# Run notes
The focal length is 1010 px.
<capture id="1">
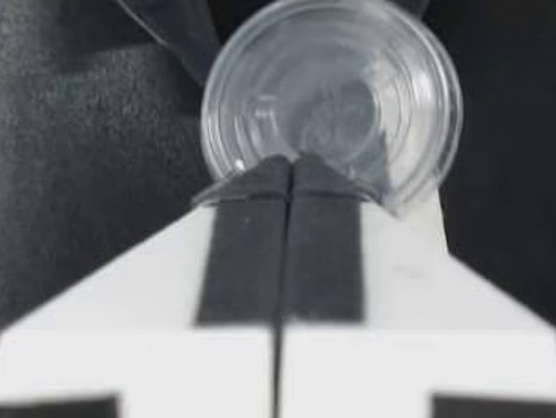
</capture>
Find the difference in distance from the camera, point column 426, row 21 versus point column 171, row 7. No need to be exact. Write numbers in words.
Three centimetres
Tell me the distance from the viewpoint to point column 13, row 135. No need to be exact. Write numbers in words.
Twenty-three centimetres
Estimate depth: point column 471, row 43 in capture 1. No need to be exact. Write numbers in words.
Twenty-one centimetres
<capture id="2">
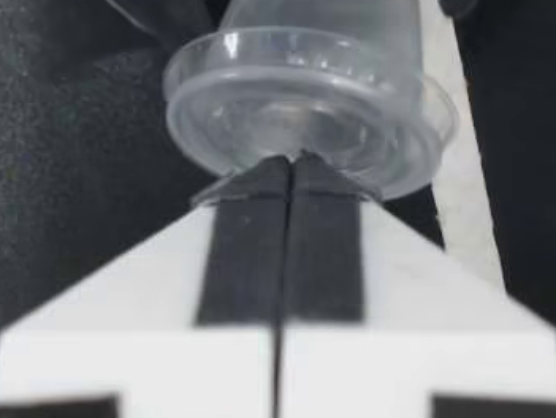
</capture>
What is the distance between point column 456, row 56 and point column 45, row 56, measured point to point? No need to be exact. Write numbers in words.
Eight centimetres
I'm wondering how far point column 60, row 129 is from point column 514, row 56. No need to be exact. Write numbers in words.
Nine centimetres
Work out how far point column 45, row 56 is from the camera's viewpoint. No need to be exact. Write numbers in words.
Twenty centimetres
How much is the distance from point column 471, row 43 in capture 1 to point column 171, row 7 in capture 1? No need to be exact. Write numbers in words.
Seven centimetres
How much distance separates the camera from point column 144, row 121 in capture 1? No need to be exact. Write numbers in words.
Twenty-two centimetres
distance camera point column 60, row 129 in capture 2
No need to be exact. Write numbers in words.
Twenty centimetres
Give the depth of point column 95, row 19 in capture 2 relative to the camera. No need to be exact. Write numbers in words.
Twenty centimetres
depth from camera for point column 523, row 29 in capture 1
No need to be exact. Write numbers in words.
Twenty-one centimetres
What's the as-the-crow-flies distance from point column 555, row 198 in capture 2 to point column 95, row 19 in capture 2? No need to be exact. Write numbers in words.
Nine centimetres
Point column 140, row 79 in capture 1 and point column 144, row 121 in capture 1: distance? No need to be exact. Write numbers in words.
One centimetre
